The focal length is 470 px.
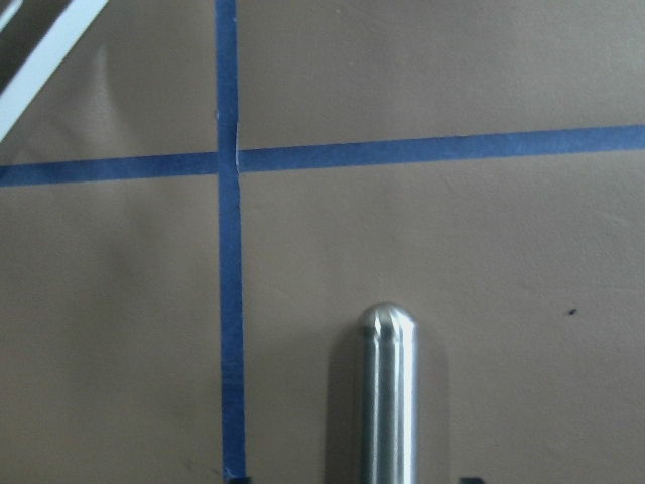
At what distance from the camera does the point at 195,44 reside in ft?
0.684

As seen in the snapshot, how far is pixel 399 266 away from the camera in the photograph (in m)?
0.191

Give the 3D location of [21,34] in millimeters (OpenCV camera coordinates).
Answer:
(-141, -98, 218)

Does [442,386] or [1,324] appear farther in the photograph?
[1,324]

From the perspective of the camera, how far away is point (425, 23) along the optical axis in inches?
7.75

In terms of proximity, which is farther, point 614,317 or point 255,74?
point 255,74

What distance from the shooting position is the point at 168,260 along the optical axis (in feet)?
0.665

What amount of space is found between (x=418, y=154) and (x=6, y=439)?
21.8cm

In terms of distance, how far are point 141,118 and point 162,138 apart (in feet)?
0.046

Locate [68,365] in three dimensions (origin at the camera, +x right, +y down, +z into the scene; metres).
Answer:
(-0.112, 0.053, 0.205)

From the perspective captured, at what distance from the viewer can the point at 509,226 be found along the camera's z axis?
0.187m

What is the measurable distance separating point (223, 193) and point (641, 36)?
7.15 inches

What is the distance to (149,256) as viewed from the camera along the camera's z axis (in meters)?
0.204

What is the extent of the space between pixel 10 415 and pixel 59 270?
2.66 inches

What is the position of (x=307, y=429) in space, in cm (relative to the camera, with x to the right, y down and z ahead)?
(-0.6, 7.5, 19.0)

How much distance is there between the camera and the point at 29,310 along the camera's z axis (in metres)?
0.209

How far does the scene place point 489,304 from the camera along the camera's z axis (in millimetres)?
185

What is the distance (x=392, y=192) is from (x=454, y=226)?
2.8 centimetres

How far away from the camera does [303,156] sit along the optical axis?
199 millimetres

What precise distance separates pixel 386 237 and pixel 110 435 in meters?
0.144
